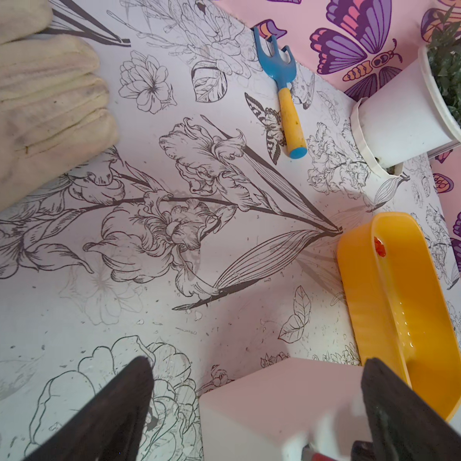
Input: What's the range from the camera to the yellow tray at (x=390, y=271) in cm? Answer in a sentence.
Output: Seen from the camera, the yellow tray lies at a depth of 44.0 cm.
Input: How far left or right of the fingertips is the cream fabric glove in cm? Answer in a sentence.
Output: To line the gripper up with the cream fabric glove, it needs to move 17.4 cm to the left.
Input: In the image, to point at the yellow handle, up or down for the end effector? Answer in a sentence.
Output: In my own camera frame, to point at the yellow handle I have to go up.
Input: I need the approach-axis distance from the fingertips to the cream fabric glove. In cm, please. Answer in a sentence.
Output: The approach depth from the fingertips to the cream fabric glove is about 12.9 cm.
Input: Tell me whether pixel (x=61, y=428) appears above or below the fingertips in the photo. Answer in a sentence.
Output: Pixel (x=61, y=428) appears below the fingertips in the photo.
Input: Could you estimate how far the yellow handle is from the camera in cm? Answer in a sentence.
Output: The camera sees the yellow handle at a depth of 35.8 cm.
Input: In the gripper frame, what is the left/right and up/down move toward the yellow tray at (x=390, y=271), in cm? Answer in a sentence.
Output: The in-plane displacement from the gripper axis to the yellow tray at (x=390, y=271) amounts to 22.5 cm to the right and 17.4 cm down.
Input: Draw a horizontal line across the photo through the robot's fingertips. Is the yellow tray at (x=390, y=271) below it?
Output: No.
